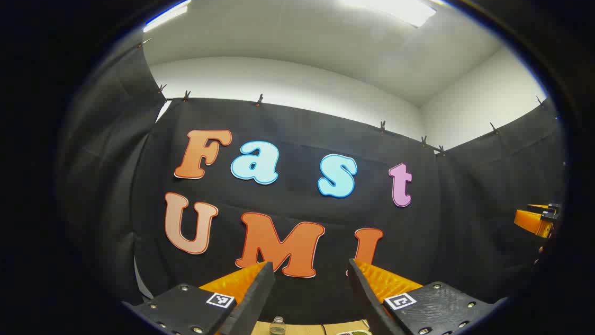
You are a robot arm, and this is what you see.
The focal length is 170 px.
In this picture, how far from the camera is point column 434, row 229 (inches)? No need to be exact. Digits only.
28

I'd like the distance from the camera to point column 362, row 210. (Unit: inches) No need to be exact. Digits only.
26

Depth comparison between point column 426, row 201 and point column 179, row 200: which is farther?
point column 426, row 201

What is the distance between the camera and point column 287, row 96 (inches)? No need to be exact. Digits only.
55

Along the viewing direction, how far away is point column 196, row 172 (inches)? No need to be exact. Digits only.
25

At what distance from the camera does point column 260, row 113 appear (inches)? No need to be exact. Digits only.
32

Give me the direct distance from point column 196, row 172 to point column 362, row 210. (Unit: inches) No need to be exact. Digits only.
29

